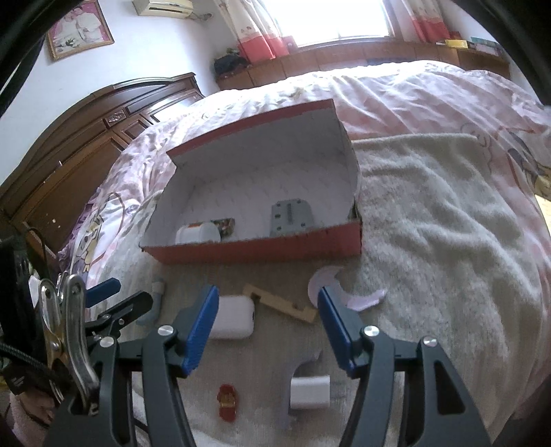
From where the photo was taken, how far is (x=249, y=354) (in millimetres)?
172

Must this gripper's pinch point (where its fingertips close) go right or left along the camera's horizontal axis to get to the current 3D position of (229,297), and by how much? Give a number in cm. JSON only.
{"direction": "left", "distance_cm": 3.6}

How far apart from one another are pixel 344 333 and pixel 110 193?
2.373 ft

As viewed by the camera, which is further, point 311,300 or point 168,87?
point 168,87

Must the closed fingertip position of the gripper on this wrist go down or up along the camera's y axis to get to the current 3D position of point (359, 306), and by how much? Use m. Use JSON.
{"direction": "down", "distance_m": 0.023}

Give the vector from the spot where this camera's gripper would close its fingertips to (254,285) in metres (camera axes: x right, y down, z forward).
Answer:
(-0.013, 0.015, 0.082)

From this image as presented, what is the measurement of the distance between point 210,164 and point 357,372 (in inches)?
13.40

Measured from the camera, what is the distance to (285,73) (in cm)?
178.1

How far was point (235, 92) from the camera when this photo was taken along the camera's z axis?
1.167m

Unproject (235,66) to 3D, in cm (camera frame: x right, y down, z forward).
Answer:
(-34.5, -189.9, 179.5)

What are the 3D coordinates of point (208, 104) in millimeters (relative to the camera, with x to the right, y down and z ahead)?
(-307, -699, 940)

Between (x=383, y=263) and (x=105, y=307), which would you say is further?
(x=105, y=307)

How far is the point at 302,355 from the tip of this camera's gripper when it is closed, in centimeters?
7.5

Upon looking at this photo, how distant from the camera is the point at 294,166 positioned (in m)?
0.293

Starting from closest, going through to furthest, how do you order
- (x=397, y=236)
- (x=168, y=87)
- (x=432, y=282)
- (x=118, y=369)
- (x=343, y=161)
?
(x=118, y=369)
(x=432, y=282)
(x=397, y=236)
(x=343, y=161)
(x=168, y=87)

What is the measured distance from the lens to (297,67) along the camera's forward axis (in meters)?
1.696

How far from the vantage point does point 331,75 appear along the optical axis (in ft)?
1.598

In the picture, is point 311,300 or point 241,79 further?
point 241,79

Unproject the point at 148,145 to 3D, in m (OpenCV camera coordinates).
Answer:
(-0.446, -0.341, 0.657)

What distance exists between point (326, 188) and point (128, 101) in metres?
1.496

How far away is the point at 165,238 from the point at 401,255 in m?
0.315

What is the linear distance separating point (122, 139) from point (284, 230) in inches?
47.92

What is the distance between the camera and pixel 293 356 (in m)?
0.157

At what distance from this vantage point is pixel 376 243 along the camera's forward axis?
185 millimetres

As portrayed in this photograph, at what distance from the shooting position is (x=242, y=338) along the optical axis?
17.6cm

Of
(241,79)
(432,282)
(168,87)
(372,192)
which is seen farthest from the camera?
(241,79)

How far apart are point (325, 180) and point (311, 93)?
0.325 meters
